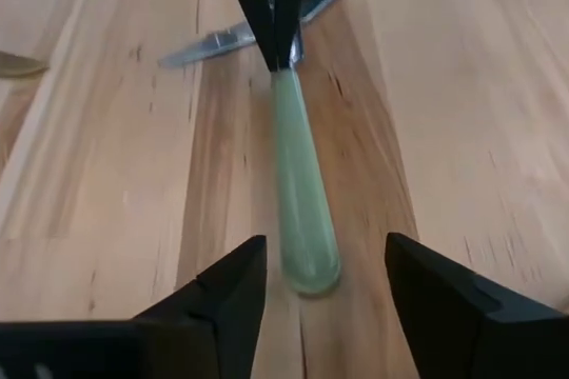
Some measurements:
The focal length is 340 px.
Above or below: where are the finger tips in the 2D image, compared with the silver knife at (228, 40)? below
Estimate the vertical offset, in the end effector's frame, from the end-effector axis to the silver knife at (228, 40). 2.6 in up
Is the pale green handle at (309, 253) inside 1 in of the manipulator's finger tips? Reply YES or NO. YES
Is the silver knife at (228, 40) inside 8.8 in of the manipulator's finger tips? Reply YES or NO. YES
